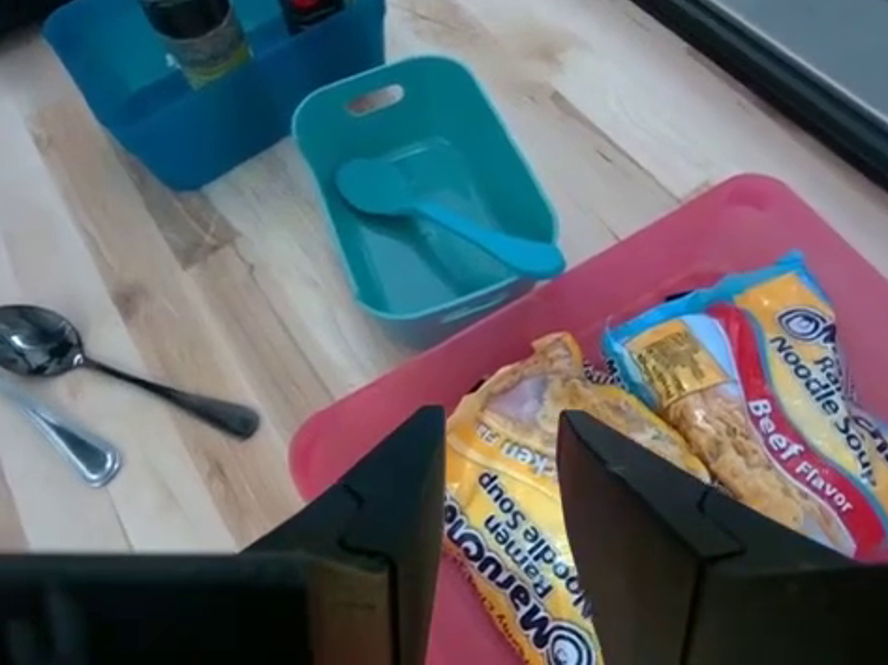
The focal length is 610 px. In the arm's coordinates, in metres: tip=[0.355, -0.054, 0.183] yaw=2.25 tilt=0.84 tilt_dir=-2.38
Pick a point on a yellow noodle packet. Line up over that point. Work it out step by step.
Yellow noodle packet: pixel (504, 536)
Going straight down, the gripper lands at: (507, 549)
Offset right in the picture ≈ -0.001 m
Offset up in the picture ≈ 0.005 m
Picture right, in the arm's axes = (cos(yaw), sin(yaw)) = (cos(2.25), sin(2.25)) = (-0.628, 0.778)
Picture up, in the arm's axes = (-sin(yaw), cos(yaw)) = (-0.778, -0.628)
Move = offset right * picture right + offset up * picture up = -0.001 * (-0.628, 0.778) + 0.005 * (-0.778, -0.628) = (-0.003, -0.004) m
Goal = tip + move = (0.355, -0.054) + (-0.003, -0.004) = (0.352, -0.058) m
Length of the move = sqrt((-0.003)^2 + (-0.004)^2) = 0.005 m
Already lined up (within 0.02 m)? 0.005 < 0.02, so yes
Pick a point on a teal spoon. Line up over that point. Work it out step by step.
Teal spoon: pixel (374, 186)
Going straight down, the gripper lands at: (507, 549)
Offset right in the picture ≈ -0.071 m
Offset up in the picture ≈ 0.211 m
Picture right, in the arm's axes = (cos(yaw), sin(yaw)) = (cos(2.25), sin(2.25)) = (-0.628, 0.778)
Picture up, in the arm's axes = (-sin(yaw), cos(yaw)) = (-0.778, -0.628)
Move = offset right * picture right + offset up * picture up = -0.071 * (-0.628, 0.778) + 0.211 * (-0.778, -0.628) = (-0.120, -0.188) m
Goal = tip + move = (0.355, -0.054) + (-0.120, -0.188) = (0.235, -0.242) m
Length of the move = sqrt((-0.120)^2 + (-0.188)^2) = 0.223 m
Already lined up (within 0.02 m)? 0.223 >= 0.02, so no
